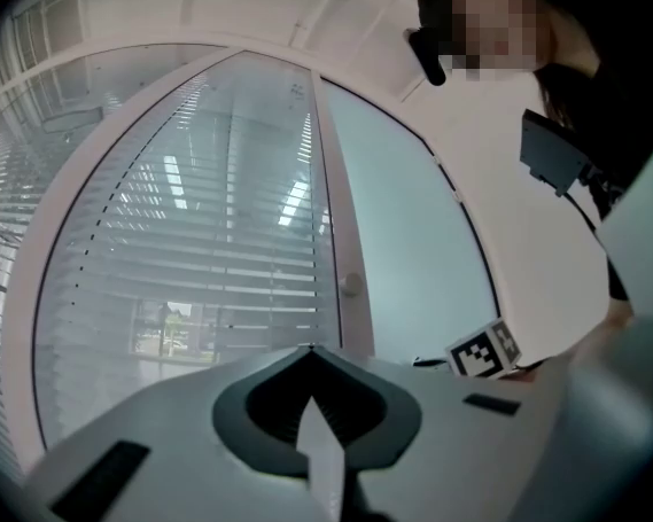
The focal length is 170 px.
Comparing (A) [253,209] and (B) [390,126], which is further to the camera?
(B) [390,126]

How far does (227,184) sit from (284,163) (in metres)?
0.114

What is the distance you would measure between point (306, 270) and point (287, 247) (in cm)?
4.3

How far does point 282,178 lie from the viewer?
27.4cm

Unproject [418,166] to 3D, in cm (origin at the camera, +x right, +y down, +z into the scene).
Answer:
(47.7, -48.1, 77.6)

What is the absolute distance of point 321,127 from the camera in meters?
0.380

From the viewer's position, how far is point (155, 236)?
15.5 cm

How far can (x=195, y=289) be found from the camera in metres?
0.158

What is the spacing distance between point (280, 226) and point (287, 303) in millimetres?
110

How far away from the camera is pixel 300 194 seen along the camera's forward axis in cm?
27.8

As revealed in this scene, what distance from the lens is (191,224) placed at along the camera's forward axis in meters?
0.185

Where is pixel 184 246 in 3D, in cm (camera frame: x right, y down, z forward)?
(-17.3, -1.8, 17.2)

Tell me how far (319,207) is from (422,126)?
1932 millimetres

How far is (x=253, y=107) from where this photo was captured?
31.7cm

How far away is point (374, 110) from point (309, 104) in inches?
27.79

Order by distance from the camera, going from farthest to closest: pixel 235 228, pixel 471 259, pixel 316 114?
pixel 471 259, pixel 316 114, pixel 235 228

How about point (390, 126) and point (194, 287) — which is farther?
point (390, 126)

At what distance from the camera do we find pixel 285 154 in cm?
29.8

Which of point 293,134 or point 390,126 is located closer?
point 293,134

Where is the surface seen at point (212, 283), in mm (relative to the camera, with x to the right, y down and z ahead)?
(-121, 25, 163)

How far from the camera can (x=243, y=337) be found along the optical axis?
0.156 m

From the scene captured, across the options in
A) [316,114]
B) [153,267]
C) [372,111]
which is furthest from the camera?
[372,111]

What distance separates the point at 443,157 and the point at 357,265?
1.610m
